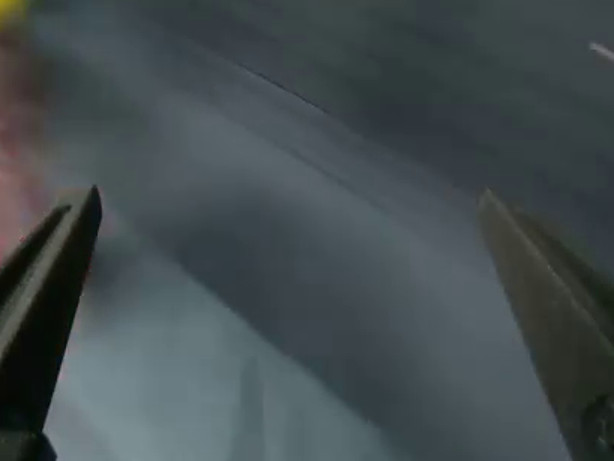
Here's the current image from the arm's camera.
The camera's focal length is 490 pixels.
distance camera pixel 316,455
Round it.

About 0.29 meters from the camera.

Pixel 168,95 or pixel 303,228: which one is farther away from the camera?

The more distant is pixel 168,95.

which is deeper pixel 98,434 or pixel 364,313

Pixel 364,313, by depth.

From this vantage point, how far off is pixel 596,298? Round it.

0.09 meters.

Q: distance between pixel 316,455 and pixel 144,272? Round it.

I get 0.17 meters.

Let me know the depth of pixel 144,272. Round it.

0.35 meters.

